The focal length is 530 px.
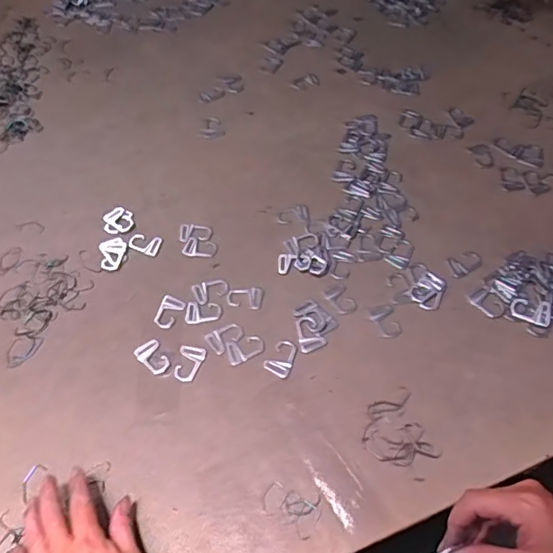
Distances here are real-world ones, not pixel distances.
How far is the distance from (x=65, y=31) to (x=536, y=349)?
3.103ft

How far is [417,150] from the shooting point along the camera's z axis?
76.9 cm

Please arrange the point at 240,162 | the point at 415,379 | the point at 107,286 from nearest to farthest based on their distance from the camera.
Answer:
the point at 415,379, the point at 107,286, the point at 240,162

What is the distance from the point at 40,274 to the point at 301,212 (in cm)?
34.6

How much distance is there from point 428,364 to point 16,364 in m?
0.468

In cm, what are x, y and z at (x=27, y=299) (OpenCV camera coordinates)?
(-30.7, 2.8, 65.5)

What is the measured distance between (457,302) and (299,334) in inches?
7.57

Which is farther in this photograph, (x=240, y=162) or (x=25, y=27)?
(x=25, y=27)

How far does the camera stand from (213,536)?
50.1cm

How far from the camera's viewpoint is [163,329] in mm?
623

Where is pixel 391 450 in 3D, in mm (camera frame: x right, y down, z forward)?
(116, 175, 535)

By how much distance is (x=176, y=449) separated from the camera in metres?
0.549

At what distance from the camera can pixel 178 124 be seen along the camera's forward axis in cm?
83.1

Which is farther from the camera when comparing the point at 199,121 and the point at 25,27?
the point at 25,27

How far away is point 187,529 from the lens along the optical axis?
50.5 centimetres

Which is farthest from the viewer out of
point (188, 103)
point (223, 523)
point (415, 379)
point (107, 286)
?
point (188, 103)

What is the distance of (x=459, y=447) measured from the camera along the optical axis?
21.09 inches

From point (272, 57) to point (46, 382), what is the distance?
2.072 feet

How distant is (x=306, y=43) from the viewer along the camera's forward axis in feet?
3.039

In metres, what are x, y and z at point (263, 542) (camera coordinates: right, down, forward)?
(-0.012, 0.248, 0.494)

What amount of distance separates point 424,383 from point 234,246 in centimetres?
28.9

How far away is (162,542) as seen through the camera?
1.634 ft

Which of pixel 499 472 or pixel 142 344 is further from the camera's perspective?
pixel 142 344
